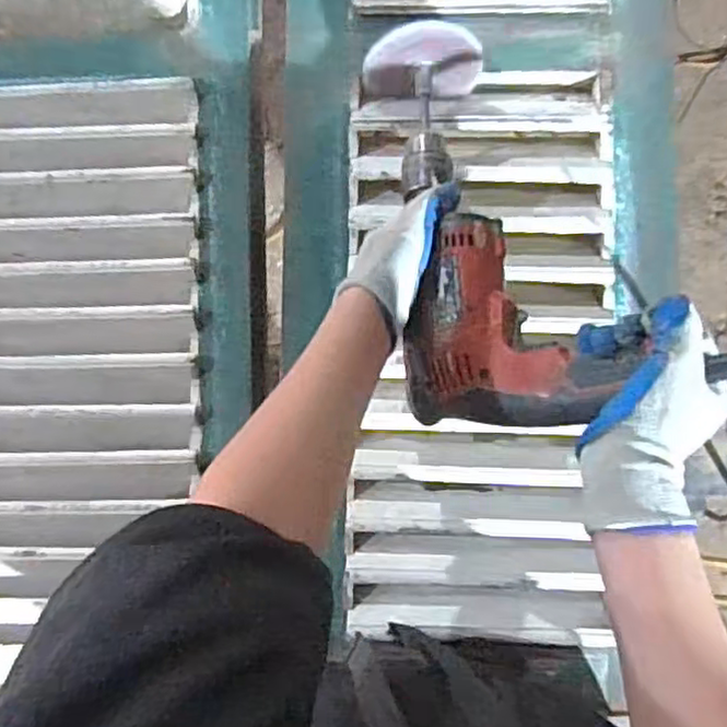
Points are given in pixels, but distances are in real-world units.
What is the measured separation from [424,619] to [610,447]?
259 mm

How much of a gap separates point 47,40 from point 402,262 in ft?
1.439

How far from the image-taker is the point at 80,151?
25.32 inches

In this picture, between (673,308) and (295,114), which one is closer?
(673,308)

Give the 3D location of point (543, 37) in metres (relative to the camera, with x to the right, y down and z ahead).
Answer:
(0.159, -0.287, 0.644)

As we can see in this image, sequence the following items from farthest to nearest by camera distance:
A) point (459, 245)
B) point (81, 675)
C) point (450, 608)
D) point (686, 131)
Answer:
point (686, 131) → point (450, 608) → point (459, 245) → point (81, 675)

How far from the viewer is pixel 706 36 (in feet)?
4.579

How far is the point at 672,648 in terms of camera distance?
369 millimetres

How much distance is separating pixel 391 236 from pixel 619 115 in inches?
10.72

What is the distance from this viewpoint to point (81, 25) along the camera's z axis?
0.670 metres

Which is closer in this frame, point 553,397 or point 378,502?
point 553,397

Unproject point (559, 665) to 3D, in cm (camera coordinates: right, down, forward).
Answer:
(15.8, 24.3, 59.0)

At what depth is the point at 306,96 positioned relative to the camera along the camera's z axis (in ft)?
2.122

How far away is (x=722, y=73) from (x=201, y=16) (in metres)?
1.105

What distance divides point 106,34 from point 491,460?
1.702 ft

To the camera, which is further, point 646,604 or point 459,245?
point 459,245

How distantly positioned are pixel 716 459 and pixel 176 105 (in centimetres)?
56.3

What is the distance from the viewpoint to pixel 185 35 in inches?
26.11

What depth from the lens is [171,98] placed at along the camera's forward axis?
63.8 centimetres

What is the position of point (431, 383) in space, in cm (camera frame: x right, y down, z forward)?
(4.7, 1.4, 51.0)

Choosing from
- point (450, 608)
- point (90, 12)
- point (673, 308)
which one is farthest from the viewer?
point (90, 12)

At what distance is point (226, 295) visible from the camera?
631mm

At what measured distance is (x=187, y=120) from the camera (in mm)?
643
